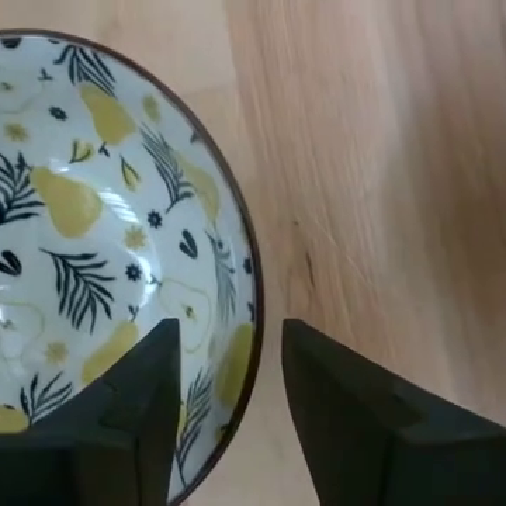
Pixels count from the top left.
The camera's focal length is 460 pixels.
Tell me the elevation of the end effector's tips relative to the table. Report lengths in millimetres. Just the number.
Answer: 38
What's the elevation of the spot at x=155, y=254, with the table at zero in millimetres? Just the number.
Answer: 17
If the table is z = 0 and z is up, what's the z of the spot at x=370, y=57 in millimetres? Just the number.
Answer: 0
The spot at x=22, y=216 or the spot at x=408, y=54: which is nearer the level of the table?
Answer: spot at x=408, y=54
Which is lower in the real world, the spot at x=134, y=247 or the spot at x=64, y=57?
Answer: spot at x=134, y=247
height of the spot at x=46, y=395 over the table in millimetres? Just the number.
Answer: 18
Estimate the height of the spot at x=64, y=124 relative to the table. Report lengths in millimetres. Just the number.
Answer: 35
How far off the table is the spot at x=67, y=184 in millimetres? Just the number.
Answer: 21
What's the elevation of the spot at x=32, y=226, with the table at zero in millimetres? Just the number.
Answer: 18
